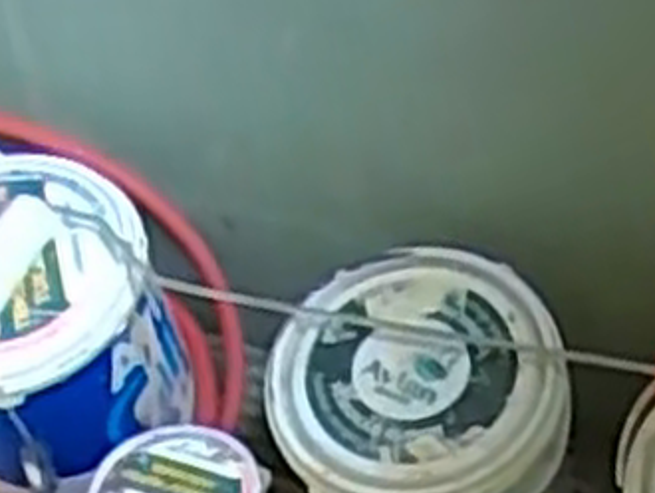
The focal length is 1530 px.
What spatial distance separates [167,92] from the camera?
1109 millimetres

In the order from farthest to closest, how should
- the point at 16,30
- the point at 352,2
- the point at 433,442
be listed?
1. the point at 16,30
2. the point at 352,2
3. the point at 433,442

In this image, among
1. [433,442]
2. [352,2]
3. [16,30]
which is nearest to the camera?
[433,442]

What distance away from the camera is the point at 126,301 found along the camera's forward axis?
1022 mm

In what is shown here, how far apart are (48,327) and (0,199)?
0.106 m

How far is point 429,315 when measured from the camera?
0.955 m

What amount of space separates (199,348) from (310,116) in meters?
0.204

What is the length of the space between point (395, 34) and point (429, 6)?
37 millimetres

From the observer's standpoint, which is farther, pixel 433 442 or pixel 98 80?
pixel 98 80

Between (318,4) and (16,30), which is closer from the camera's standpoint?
(318,4)

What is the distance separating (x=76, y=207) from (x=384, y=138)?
219mm

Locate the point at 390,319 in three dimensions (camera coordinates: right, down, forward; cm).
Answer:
(3.9, 4.6, 96.2)

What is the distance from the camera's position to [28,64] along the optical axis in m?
1.141

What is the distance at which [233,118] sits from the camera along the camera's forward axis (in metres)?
1.116

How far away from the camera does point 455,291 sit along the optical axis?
95.9 cm

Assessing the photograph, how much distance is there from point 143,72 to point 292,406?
0.299m

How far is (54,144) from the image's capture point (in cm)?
108.2

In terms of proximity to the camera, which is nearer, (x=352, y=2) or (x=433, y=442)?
(x=433, y=442)

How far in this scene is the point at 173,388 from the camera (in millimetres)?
1106

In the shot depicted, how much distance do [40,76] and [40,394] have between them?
0.270 metres

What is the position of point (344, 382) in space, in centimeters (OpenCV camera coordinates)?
(1.1, 8.4, 94.9)

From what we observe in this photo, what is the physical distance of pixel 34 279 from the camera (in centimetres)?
100.7

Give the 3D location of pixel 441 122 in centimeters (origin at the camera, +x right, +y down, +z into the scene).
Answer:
(8.0, -8.7, 106.9)
